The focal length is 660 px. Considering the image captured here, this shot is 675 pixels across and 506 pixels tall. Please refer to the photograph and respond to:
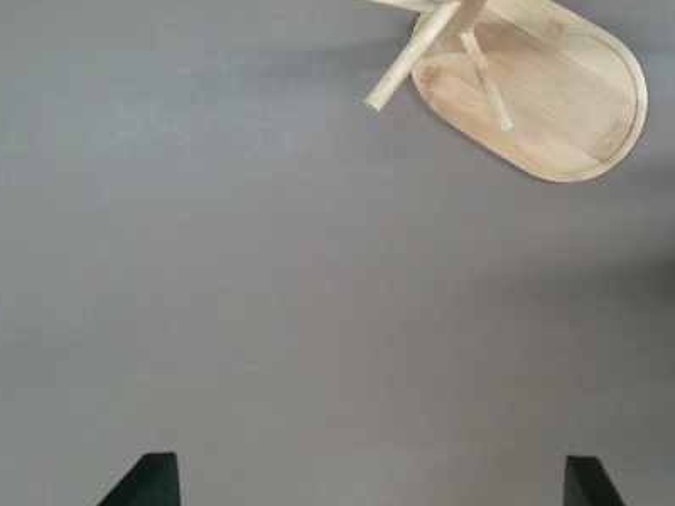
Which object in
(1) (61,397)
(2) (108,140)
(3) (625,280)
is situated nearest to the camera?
(3) (625,280)

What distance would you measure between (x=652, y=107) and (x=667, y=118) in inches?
0.69

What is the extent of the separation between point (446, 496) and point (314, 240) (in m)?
0.286

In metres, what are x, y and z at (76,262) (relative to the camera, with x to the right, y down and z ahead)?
(-0.243, 0.009, 0.645)

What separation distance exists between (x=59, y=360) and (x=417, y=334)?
34.7 cm

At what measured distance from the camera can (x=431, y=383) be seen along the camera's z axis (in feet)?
2.045

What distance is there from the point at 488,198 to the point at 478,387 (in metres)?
0.182

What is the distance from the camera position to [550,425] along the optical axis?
61.6 cm

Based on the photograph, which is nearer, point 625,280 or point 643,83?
point 643,83

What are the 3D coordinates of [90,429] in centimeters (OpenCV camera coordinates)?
(-24.1, 17.4, 67.5)

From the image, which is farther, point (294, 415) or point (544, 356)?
point (294, 415)

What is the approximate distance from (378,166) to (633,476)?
0.392m

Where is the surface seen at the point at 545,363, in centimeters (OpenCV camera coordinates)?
(19.8, 10.5, 60.6)

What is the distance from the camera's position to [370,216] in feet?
1.975

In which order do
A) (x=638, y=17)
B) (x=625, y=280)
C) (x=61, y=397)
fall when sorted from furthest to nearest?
(x=61, y=397) → (x=625, y=280) → (x=638, y=17)

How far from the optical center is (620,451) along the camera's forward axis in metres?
0.612

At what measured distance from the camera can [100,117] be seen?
2.026ft

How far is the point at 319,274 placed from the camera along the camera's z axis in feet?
2.026

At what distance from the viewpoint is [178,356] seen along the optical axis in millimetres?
650

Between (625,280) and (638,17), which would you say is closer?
(638,17)

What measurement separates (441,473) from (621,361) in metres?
0.206

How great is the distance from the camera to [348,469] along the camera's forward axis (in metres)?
0.649

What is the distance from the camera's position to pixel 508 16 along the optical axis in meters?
0.545
